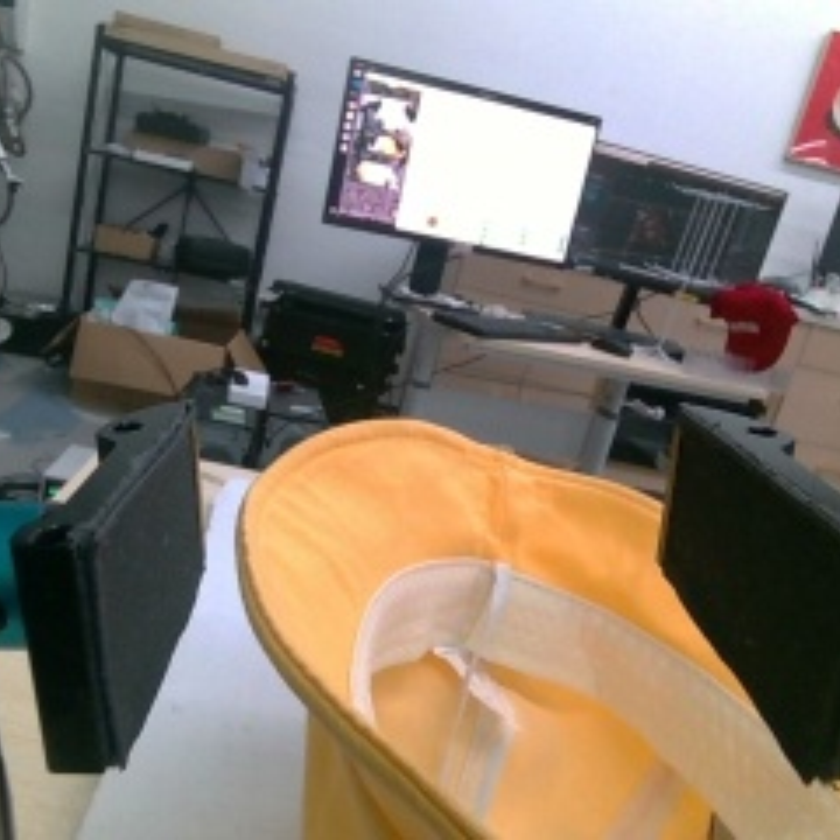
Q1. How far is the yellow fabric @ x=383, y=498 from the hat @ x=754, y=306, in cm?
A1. 178.0 cm

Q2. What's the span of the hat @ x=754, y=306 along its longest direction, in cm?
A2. 19.3 cm

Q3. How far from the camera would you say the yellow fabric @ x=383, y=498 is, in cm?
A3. 22.1 cm

